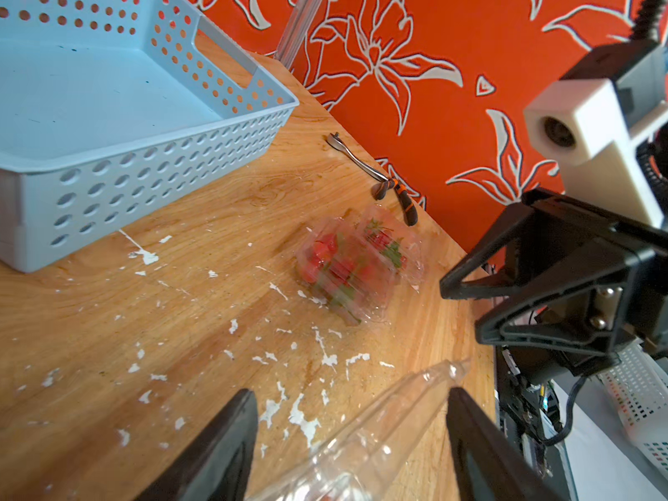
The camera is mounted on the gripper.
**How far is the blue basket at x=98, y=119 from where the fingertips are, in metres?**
About 0.306 m.

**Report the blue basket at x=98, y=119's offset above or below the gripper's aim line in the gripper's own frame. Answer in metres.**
Up by 0.067 m.

